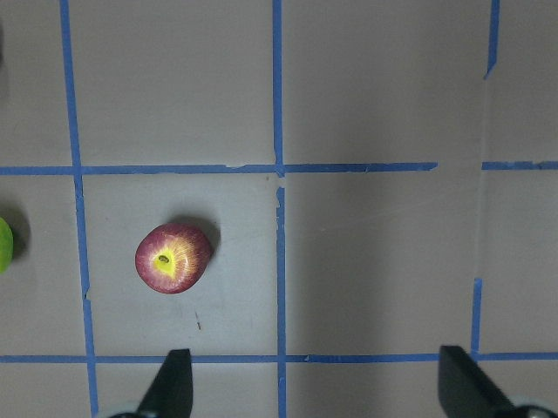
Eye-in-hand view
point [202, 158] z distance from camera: 47.5 centimeters.
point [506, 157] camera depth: 47.1 centimeters.
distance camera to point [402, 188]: 47.7 centimeters.
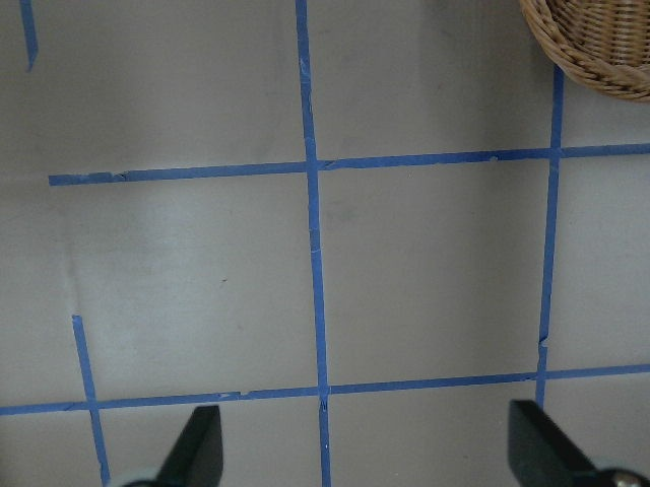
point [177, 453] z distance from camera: 11.6 centimeters.
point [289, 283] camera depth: 47.7 centimeters.
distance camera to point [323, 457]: 52.5 centimeters.
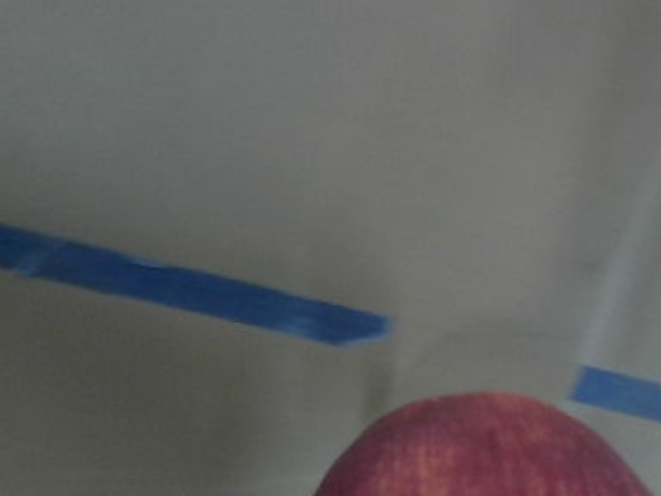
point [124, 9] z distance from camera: 18.1 centimeters.
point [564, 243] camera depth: 19.4 centimeters.
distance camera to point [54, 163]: 18.6 centimeters.
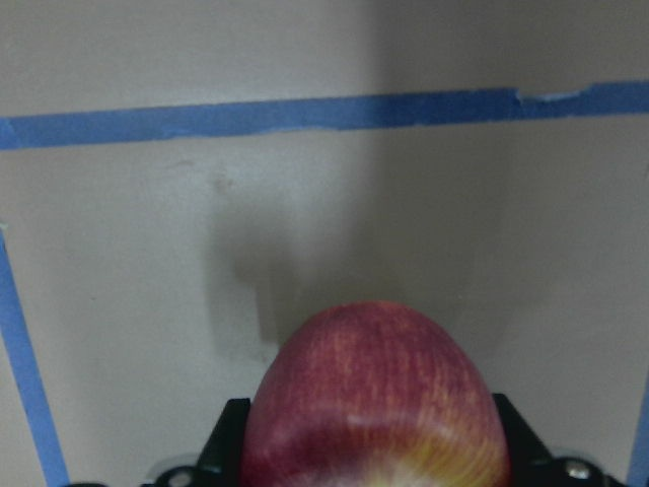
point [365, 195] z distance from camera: 15.5 centimeters.
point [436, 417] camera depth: 11.8 centimeters.
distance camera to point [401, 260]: 16.3 centimeters.
